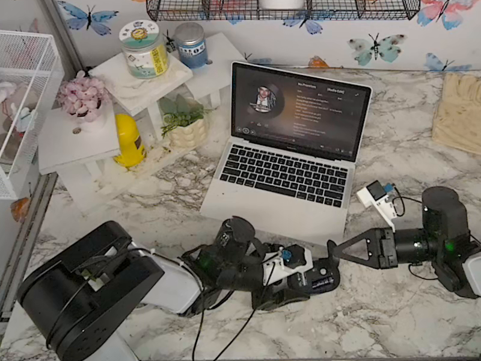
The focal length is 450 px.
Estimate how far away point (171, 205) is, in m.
0.981
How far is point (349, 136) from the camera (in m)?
0.995
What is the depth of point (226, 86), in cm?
99.8
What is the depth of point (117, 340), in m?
0.568
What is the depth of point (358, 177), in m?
1.025
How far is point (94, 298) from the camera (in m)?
0.464
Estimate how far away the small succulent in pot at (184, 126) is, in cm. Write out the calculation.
Edges: (160, 126), (207, 126)
Actual size ≈ 10.8 cm
Apparent size = 207 - 160 = 47 px
Depth = focal length · actual size / apparent size = 450 · 10.8 / 47 = 103.4 cm
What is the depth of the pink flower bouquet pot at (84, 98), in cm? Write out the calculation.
Edges: (68, 114), (101, 81)
Actual size ≈ 8.2 cm
Apparent size = √((101 - 68)² + (114 - 81)²) = 47 px
Depth = focal length · actual size / apparent size = 450 · 8.2 / 47 = 78.5 cm
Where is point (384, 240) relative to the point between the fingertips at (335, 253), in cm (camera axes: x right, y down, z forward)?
7.4, -3.5, -4.8
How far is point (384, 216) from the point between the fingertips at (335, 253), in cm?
10.7
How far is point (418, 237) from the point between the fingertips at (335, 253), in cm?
14.3
